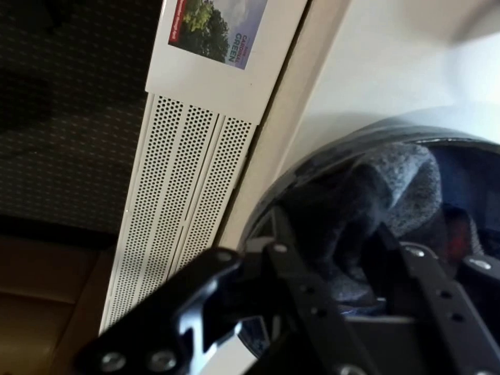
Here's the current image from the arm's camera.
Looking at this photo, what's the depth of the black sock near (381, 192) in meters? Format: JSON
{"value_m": 0.156}
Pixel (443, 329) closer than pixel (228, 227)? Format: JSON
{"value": true}
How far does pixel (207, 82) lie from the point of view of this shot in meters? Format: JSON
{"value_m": 0.378}
